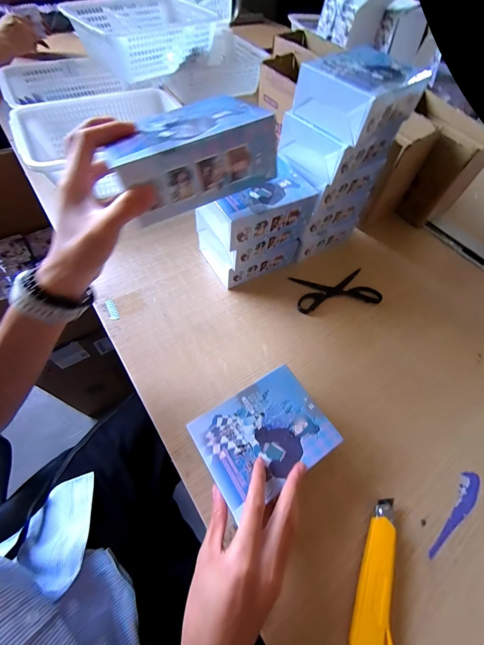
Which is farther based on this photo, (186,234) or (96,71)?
(96,71)

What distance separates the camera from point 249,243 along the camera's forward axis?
41.3cm

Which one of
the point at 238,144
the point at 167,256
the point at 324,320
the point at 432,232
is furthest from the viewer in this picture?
the point at 432,232

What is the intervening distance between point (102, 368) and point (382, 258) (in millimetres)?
890

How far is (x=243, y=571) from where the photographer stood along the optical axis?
0.224 metres

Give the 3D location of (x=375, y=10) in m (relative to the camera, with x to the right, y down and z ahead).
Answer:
(0.394, -0.917, 0.797)

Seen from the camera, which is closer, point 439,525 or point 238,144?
point 238,144

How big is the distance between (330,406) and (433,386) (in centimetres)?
16.8

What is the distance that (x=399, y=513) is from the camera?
33.0cm

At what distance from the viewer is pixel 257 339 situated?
1.476 ft

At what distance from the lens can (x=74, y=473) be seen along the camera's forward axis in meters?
0.465

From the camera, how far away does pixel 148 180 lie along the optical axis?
0.754 feet

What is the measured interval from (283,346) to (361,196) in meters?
0.312

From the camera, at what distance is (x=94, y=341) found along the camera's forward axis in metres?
0.731

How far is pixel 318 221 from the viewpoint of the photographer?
0.482 m

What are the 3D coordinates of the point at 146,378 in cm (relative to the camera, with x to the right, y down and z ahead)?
(-14.2, 8.3, 40.3)

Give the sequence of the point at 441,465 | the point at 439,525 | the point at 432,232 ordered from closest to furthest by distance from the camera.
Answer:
the point at 439,525 → the point at 441,465 → the point at 432,232

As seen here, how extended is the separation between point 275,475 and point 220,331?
0.230 meters

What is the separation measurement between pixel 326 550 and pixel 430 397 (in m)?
0.258

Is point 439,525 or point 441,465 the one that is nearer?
point 439,525

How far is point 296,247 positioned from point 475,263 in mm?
399

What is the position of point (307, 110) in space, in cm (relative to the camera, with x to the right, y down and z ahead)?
(9.2, -29.6, 37.7)

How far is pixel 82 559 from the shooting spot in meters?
0.381
